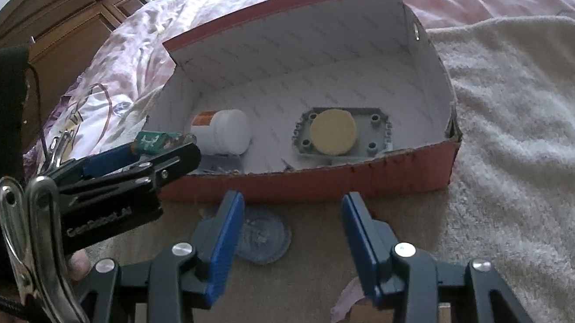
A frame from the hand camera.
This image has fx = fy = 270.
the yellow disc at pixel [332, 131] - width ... 0.032 metres
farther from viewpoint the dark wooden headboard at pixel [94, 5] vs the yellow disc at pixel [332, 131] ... The dark wooden headboard
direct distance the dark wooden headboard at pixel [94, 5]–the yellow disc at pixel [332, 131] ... 1.286 metres
